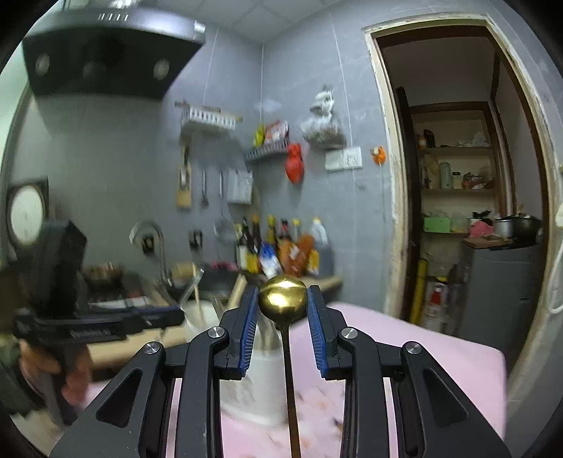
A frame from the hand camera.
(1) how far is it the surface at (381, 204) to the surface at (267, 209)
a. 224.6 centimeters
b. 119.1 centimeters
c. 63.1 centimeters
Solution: c
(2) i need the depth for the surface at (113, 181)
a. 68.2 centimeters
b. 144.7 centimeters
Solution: a
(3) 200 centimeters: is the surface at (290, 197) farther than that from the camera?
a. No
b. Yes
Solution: a
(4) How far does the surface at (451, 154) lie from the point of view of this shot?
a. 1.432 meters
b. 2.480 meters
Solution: a
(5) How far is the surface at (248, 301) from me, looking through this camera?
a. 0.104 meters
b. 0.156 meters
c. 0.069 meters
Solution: a
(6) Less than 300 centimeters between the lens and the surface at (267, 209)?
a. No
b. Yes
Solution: b
